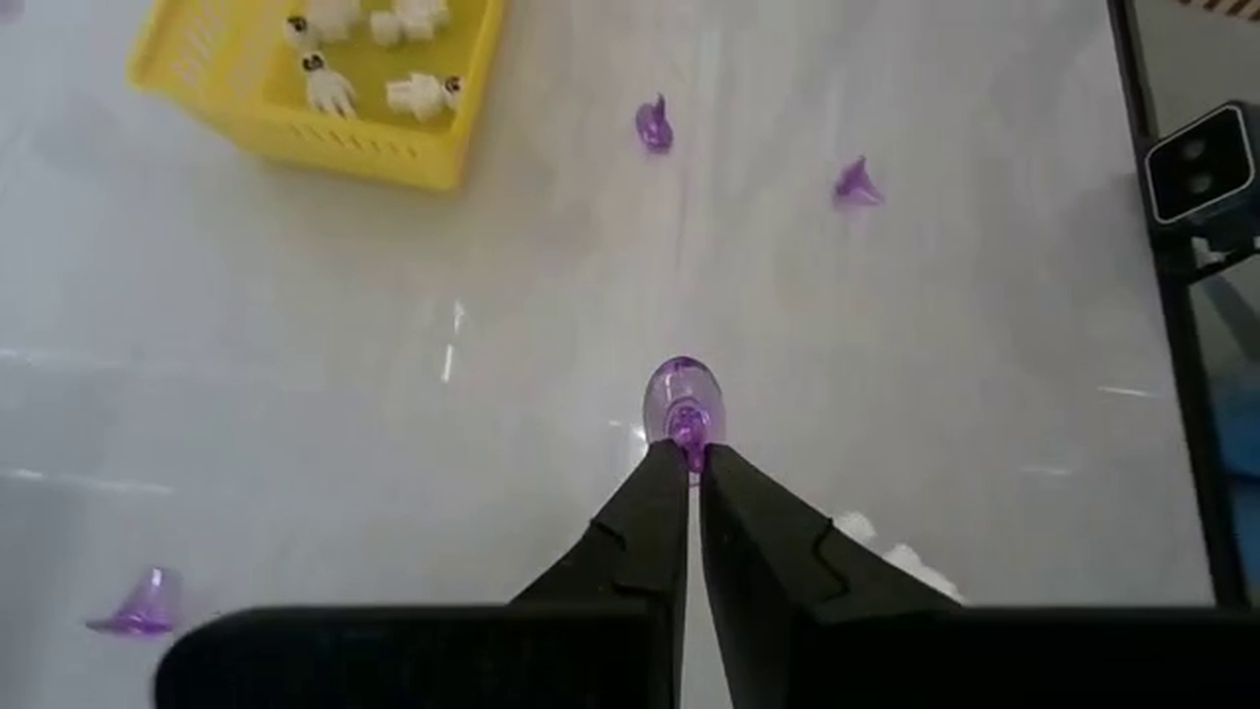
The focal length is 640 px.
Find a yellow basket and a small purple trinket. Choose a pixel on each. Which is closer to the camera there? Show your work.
Yellow basket: at (217, 60), depth ≈ 24.1 cm
Small purple trinket: at (654, 127), depth ≈ 29.1 cm
Depths: 24.1 < 29.1
Answer: yellow basket
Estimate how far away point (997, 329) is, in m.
0.29
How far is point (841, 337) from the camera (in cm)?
27.8
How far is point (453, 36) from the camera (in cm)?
28.8
